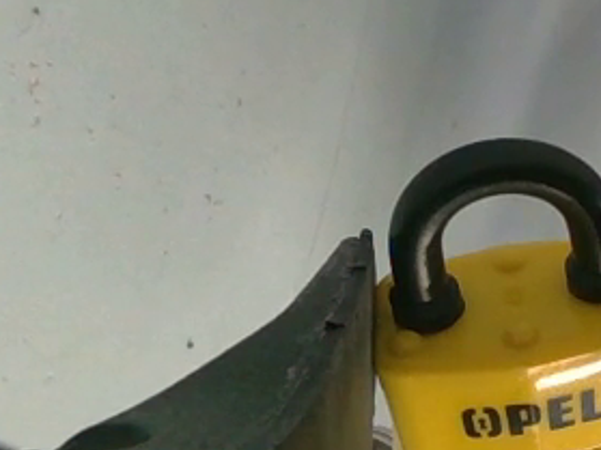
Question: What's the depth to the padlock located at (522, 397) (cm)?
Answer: approx. 13.6 centimetres

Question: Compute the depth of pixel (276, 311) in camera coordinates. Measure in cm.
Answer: approx. 38.9 centimetres

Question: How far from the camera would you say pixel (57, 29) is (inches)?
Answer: approx. 11.5 inches

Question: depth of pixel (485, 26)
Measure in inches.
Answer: approx. 16.7 inches

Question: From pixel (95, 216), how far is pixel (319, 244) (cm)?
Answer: approx. 10.3 centimetres

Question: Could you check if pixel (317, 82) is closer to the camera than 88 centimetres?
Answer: yes

